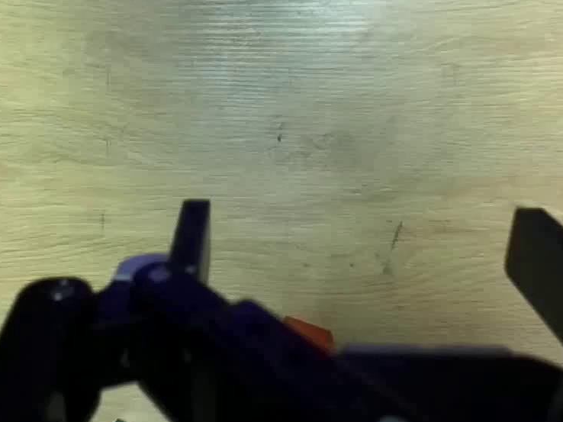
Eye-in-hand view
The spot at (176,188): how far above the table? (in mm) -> 0
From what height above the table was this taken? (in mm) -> 454
